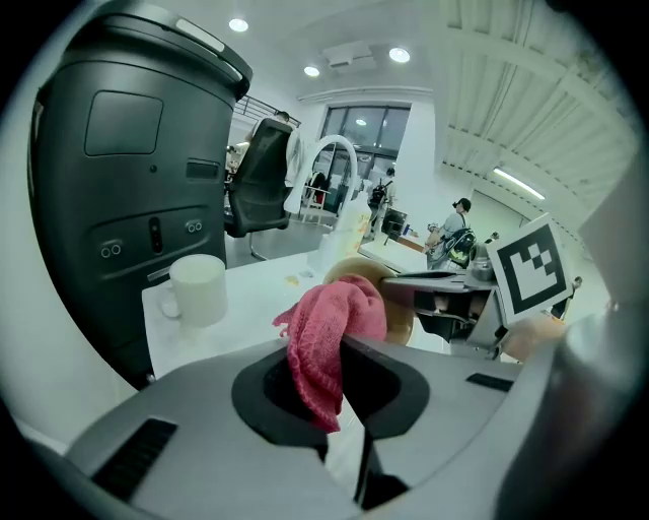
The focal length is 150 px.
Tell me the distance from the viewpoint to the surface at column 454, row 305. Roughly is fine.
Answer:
0.11 metres
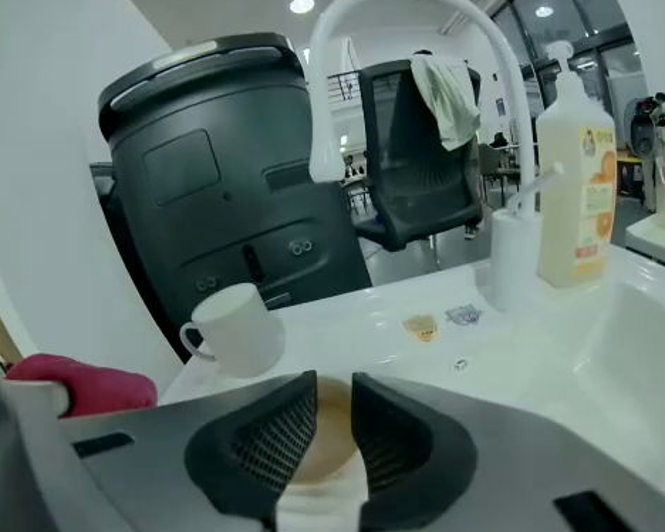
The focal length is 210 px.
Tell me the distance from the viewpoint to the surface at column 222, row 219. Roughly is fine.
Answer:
0.43 metres
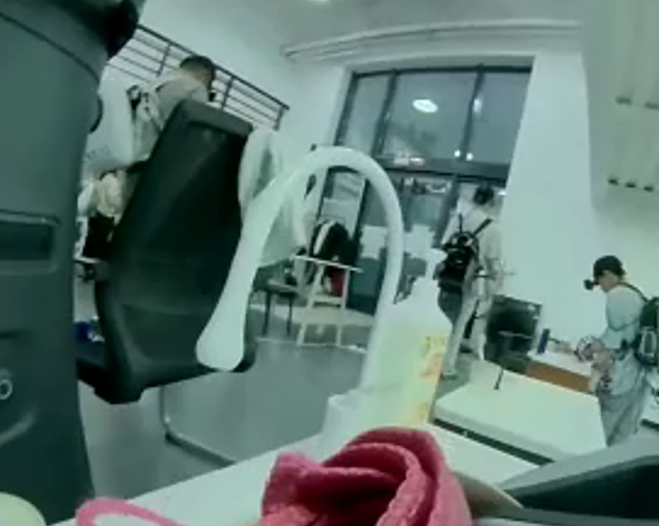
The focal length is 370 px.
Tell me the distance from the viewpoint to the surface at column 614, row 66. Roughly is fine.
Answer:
1.96 metres
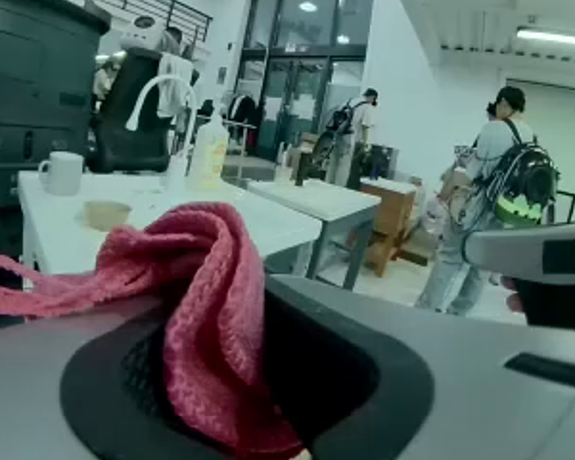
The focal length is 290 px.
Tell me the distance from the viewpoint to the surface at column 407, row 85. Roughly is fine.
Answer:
4.75 metres
